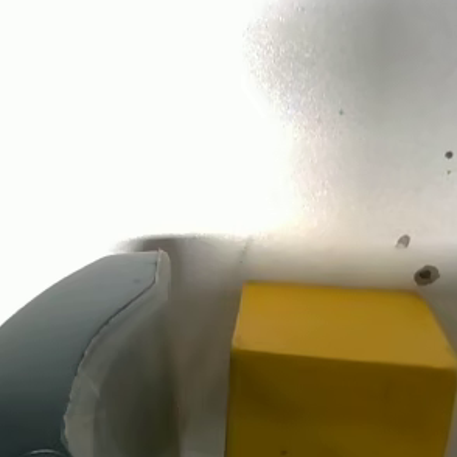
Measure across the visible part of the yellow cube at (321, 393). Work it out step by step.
Actual size ≈ 4.0 cm
Opposite edges: (231, 378), (451, 415)
Size in pixels = √((451 - 231)² + (415 - 378)²) = 223 px
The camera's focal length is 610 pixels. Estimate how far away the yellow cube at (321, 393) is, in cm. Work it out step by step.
Distance = focal length × actual size / size in pixels = 610 × 4.0 / 223 = 10.9 cm
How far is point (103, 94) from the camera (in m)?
0.136
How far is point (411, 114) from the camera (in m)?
0.125
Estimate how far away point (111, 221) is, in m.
0.146
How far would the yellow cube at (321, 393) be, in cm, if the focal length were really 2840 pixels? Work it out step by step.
Distance = focal length × actual size / size in pixels = 2840 × 4.0 / 223 = 50.9 cm
